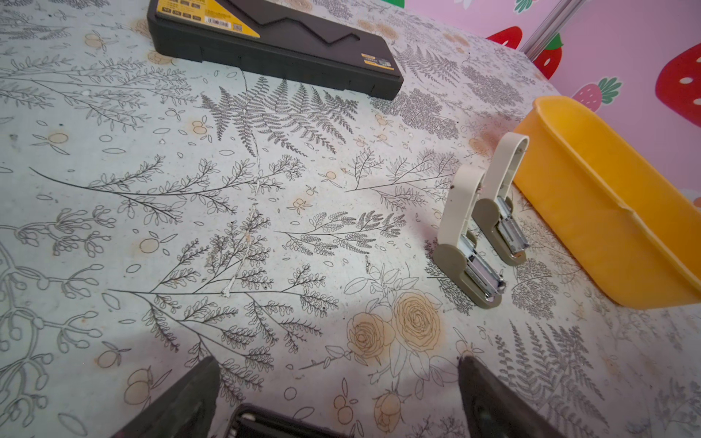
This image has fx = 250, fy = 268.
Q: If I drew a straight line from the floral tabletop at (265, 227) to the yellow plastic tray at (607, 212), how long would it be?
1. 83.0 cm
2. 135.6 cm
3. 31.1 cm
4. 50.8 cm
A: 3
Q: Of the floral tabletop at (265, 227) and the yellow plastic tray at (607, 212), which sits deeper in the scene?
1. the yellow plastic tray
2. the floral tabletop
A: 1
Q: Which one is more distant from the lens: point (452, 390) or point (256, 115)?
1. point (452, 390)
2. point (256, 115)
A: 2
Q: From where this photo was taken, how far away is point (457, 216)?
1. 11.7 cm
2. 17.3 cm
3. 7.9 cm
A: 2
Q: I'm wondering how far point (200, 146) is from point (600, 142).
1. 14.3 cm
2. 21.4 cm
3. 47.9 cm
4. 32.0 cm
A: 3
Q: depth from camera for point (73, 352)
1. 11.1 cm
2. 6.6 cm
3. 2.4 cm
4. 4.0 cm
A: 1
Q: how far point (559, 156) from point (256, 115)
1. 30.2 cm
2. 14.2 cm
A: 1
